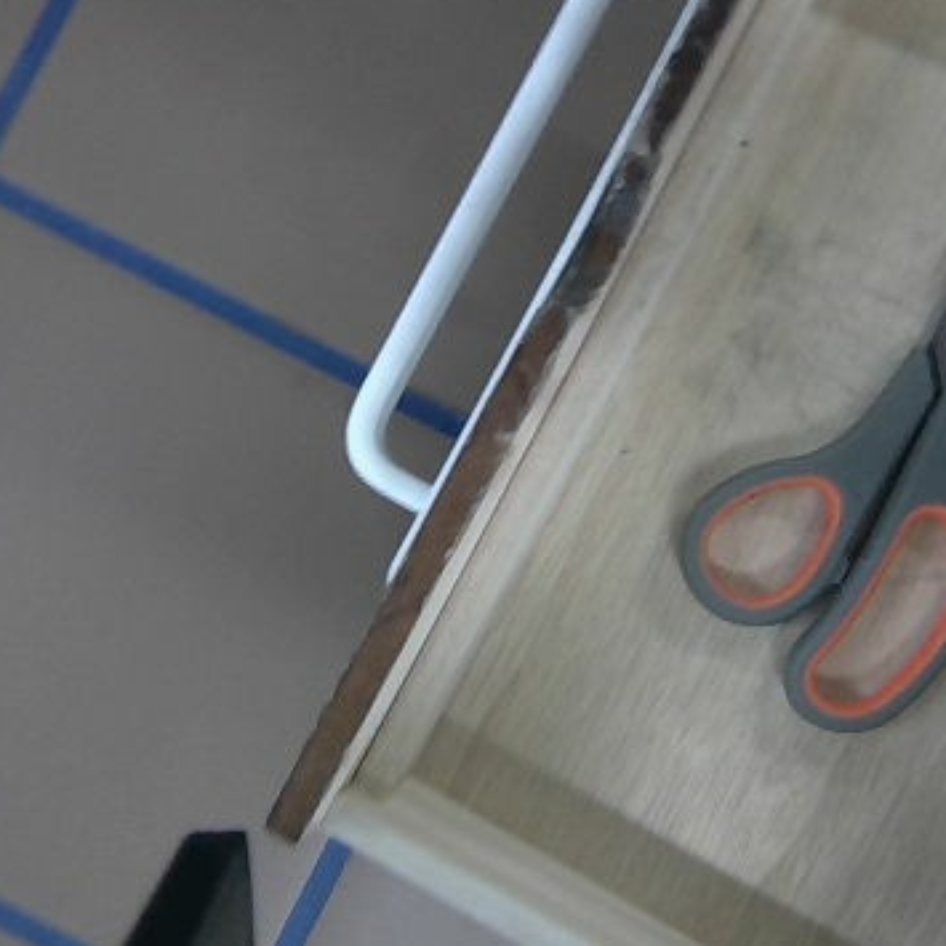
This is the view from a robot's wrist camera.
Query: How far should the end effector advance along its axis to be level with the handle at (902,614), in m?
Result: Approximately 0.178m
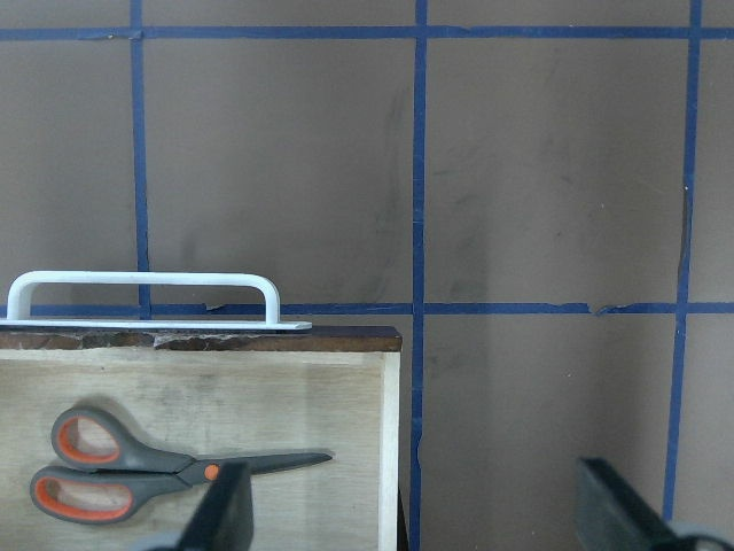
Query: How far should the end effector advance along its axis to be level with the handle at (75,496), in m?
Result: Approximately 0.194m
